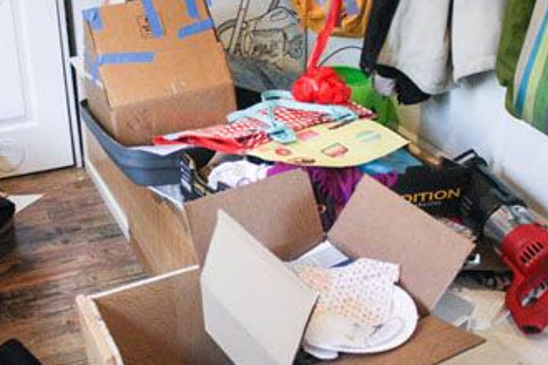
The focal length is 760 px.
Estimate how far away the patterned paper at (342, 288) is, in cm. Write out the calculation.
Edges: (296, 267), (399, 281)
Real span ≈ 16.3 cm
Apparent span = √((399 - 296)² + (281 - 267)²) = 104 px
Distance from the camera = focal length × real span / apparent span = 760 × 16.3 / 104 = 119.1 cm
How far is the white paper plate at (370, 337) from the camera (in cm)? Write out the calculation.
Edges: (306, 353), (411, 297)
Real span ≈ 17.3 cm
Apparent span = √((411 - 306)² + (353 - 297)²) = 119 px
Distance from the camera = focal length × real span / apparent span = 760 × 17.3 / 119 = 110.5 cm
